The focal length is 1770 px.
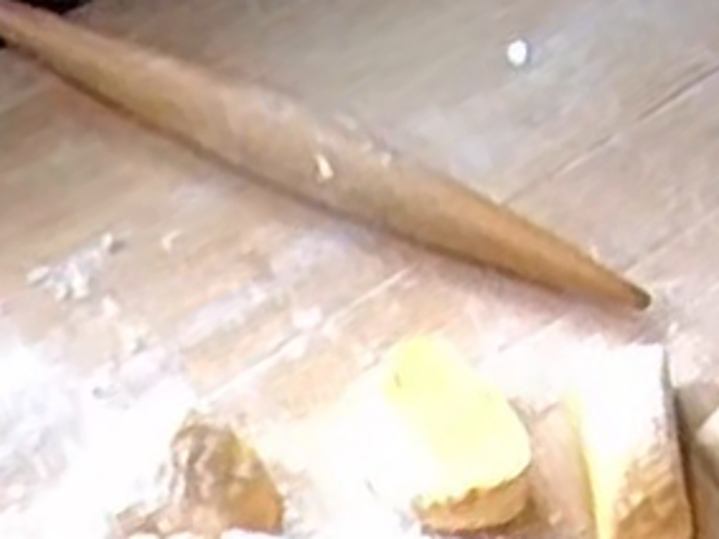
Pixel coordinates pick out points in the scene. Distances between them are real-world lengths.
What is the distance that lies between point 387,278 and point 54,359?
0.347 feet

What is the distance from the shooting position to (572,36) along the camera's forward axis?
0.607 metres

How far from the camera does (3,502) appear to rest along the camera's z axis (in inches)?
21.55

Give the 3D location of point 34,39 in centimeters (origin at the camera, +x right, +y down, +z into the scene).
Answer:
(-10.5, -7.5, 60.1)

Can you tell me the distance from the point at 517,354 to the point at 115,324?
0.413ft

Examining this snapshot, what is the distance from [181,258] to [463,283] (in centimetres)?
9.1

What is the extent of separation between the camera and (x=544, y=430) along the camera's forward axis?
54.4cm

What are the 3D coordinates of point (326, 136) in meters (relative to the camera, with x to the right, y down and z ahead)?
(-0.010, -0.042, 0.571)

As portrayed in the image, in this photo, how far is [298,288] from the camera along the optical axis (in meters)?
0.576

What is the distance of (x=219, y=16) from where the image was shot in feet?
2.064

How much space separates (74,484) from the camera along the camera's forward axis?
1.797ft

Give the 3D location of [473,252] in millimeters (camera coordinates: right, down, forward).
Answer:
(36, -5, 559)

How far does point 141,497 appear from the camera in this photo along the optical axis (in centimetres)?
54.2

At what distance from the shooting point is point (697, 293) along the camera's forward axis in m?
0.562

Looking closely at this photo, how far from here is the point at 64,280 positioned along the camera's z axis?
0.580 metres
